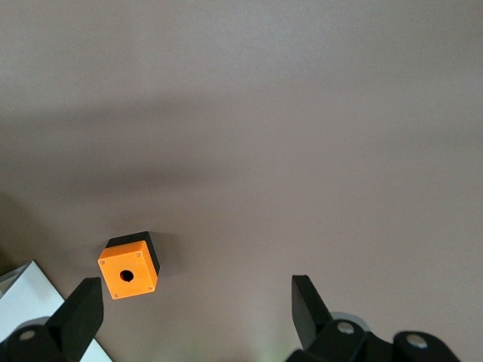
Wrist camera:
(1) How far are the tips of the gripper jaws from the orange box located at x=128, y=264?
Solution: 14.9 in
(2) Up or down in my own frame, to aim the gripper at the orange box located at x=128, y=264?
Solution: down
